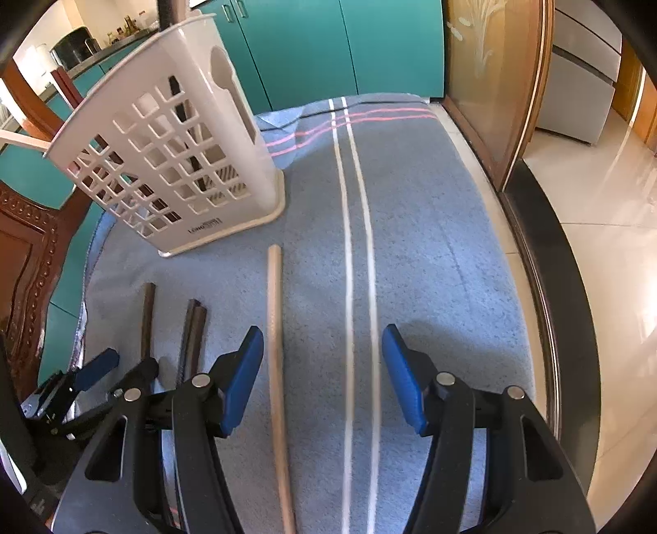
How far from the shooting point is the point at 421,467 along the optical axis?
0.083 m

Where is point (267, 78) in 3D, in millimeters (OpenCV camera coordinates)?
(-254, -825, 859)

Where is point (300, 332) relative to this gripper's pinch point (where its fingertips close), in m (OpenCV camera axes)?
(-0.015, 0.000, 0.007)

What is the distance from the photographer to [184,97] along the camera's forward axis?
90 millimetres

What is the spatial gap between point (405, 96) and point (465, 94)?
2.729 feet

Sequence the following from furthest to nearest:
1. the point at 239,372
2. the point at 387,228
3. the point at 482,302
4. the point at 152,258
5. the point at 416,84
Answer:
the point at 416,84, the point at 152,258, the point at 387,228, the point at 482,302, the point at 239,372

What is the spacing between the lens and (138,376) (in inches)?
4.80

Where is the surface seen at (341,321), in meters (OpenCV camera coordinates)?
(0.009, 0.029, 0.133)

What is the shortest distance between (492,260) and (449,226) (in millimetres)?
34

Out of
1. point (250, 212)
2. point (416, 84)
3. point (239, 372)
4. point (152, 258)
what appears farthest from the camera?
point (416, 84)

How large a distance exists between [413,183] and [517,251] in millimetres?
624

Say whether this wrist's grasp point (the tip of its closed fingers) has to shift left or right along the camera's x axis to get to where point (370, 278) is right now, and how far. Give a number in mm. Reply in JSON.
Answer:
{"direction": "right", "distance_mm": 24}

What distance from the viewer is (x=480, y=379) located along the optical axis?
0.094 m

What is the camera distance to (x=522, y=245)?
0.548 meters

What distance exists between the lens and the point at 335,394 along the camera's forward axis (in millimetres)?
115

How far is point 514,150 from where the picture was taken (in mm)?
498

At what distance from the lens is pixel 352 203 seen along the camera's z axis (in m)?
0.166

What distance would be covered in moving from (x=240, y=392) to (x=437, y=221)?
13.8 centimetres

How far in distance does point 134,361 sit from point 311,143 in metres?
0.241

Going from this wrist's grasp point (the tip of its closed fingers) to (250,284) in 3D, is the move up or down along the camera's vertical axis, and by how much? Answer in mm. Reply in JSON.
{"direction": "up", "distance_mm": 25}

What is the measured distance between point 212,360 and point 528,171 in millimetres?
1063

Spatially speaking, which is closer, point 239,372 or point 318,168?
point 239,372

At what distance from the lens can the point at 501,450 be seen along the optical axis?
44mm

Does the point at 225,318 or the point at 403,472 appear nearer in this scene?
the point at 403,472

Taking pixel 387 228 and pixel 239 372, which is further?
pixel 387 228

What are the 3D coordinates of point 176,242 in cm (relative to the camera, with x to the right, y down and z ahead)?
(-12.7, -2.1, 18.9)

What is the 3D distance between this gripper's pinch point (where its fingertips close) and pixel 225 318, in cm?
7.0
